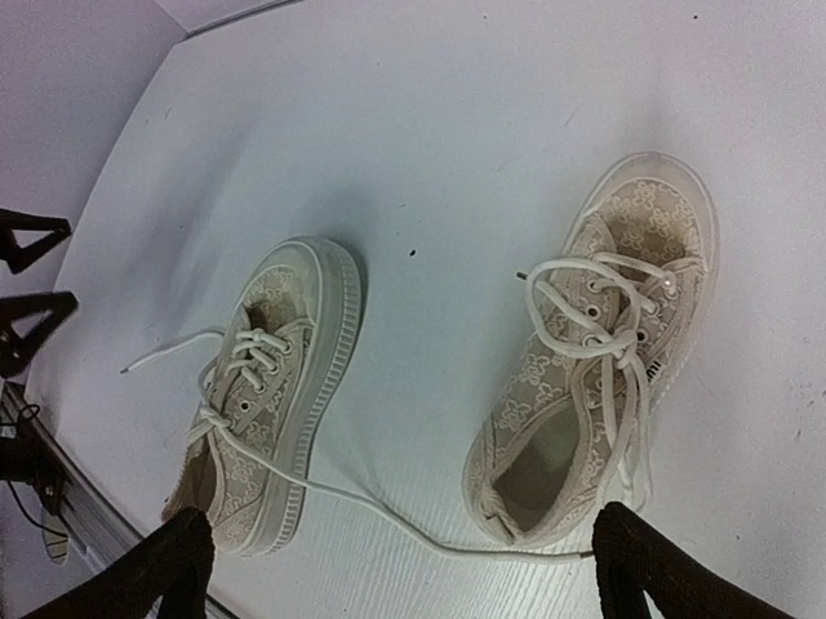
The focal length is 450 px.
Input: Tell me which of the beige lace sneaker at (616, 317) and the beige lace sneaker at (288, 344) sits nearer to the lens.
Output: the beige lace sneaker at (616, 317)
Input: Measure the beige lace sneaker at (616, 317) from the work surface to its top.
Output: 0.085 metres
